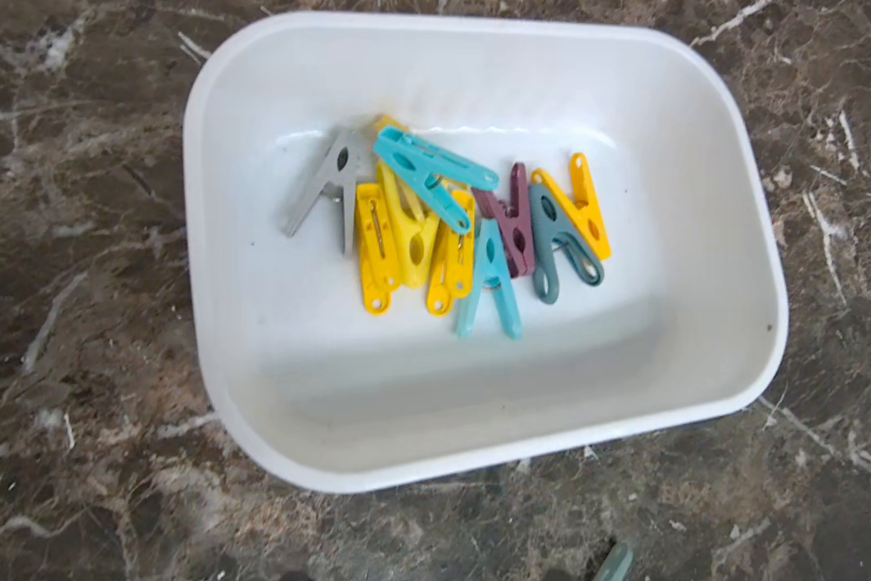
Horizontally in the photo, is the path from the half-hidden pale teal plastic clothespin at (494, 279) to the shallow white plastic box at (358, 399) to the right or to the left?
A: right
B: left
B

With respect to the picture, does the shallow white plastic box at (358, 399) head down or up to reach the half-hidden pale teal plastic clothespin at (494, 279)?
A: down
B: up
B

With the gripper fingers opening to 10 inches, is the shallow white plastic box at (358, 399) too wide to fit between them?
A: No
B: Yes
A

